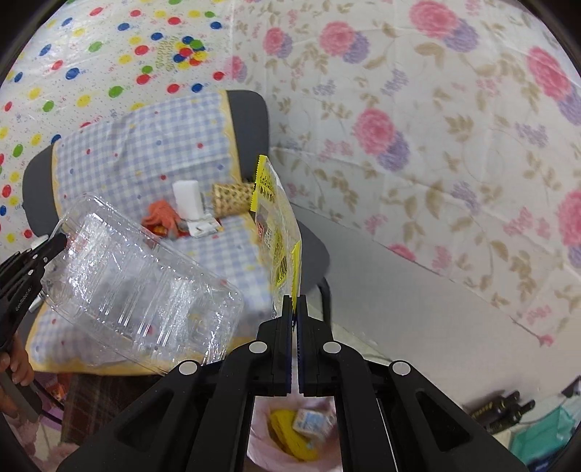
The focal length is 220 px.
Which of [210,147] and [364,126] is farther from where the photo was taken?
[210,147]

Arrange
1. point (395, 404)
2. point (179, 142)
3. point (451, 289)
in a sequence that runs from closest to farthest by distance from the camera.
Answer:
point (395, 404)
point (451, 289)
point (179, 142)

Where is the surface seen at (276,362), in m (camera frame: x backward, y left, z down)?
(-0.074, 0.006, 0.042)

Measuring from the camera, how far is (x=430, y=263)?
0.46 metres

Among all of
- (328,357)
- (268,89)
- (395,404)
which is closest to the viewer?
(395,404)

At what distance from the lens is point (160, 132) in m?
0.46

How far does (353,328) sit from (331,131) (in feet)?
2.15

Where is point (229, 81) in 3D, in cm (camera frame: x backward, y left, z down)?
(-69.6, 25.5, -67.0)

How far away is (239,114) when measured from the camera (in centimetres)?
52.6

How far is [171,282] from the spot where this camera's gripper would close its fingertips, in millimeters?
141

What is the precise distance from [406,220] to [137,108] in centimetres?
90.1

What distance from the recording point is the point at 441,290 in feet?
1.49

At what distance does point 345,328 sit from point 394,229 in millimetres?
468

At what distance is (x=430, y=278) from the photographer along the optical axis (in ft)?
1.54

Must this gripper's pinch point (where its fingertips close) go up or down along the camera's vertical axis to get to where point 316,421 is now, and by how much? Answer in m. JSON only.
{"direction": "down", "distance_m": 0.415}

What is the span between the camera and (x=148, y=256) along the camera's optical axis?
192 mm

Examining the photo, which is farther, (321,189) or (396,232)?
(321,189)

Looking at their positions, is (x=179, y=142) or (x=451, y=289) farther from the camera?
(x=179, y=142)

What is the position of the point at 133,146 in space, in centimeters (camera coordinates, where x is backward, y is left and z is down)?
(-43.3, 41.9, -26.7)

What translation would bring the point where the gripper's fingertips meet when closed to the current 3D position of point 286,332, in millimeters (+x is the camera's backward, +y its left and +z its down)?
(39, 4, -1)

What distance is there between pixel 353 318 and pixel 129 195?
80.9 cm

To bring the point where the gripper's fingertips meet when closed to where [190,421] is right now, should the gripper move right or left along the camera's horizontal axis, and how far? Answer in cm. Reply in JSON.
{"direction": "left", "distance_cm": 3.2}

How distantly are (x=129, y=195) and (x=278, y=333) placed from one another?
601 mm

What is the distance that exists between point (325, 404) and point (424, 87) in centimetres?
77.8

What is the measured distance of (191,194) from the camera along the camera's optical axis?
51.0cm

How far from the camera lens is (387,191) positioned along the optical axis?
1.569 feet

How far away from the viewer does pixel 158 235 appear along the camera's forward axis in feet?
1.57
